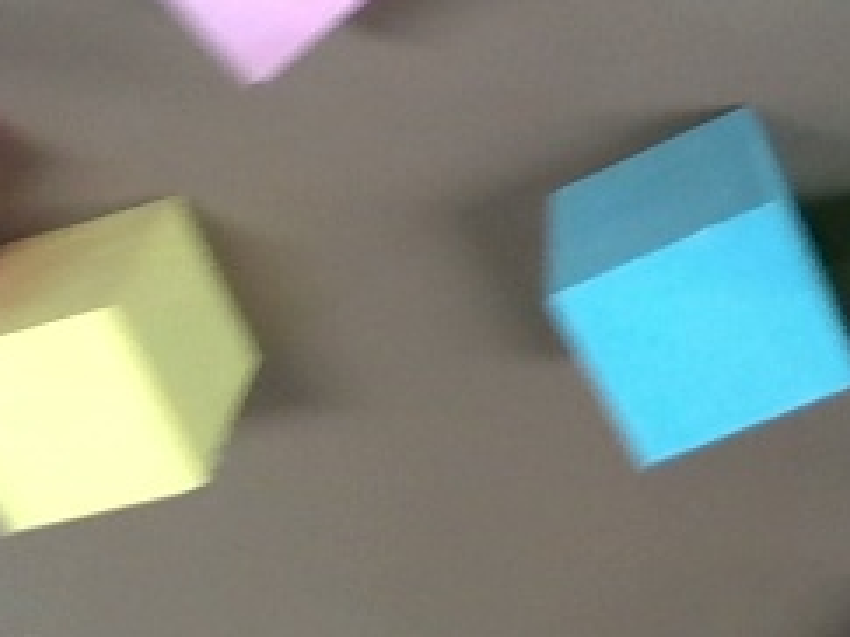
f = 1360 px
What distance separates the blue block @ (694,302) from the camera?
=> Roughly 34.3 cm
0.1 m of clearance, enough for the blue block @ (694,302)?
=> Yes
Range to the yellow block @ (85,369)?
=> Roughly 35.2 cm
